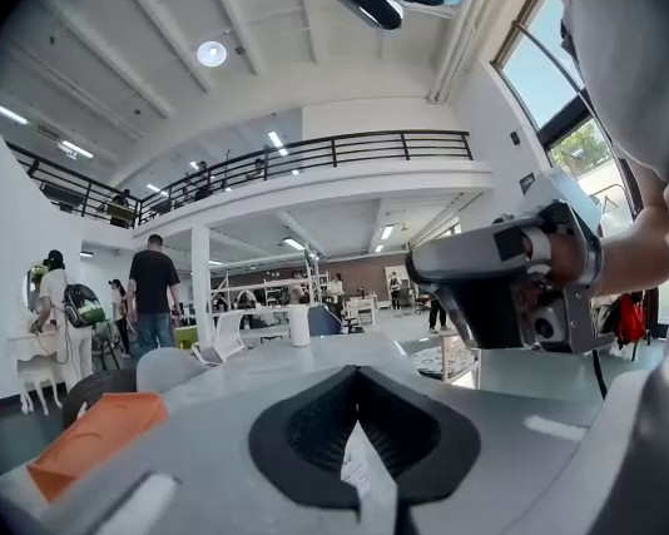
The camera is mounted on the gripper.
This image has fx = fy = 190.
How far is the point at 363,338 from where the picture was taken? Close to 31.4 inches.
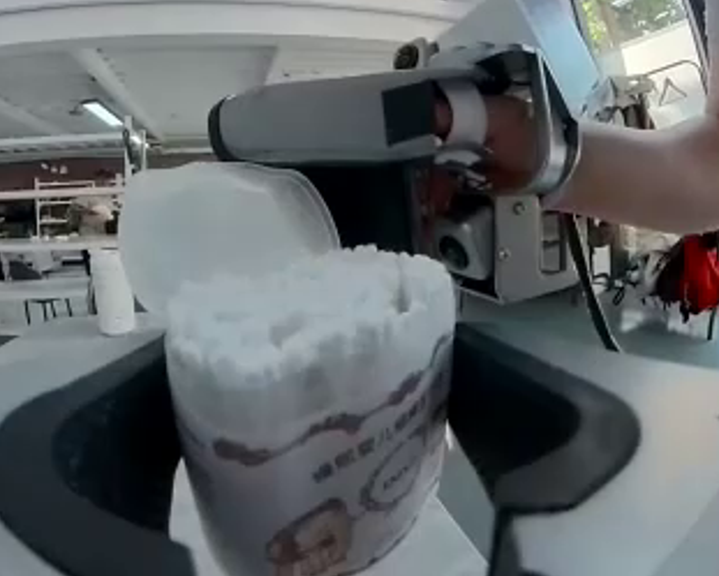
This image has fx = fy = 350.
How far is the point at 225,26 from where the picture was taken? Close to 79.1 inches.
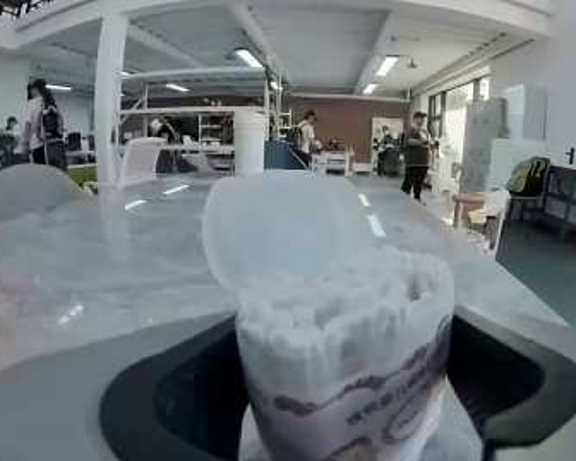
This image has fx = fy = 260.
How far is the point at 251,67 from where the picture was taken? Close to 93.3 inches.
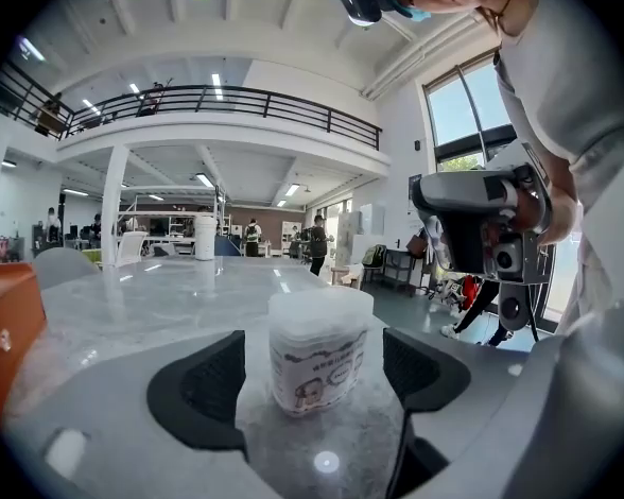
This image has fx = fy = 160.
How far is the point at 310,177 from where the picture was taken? Close to 171.9 inches.
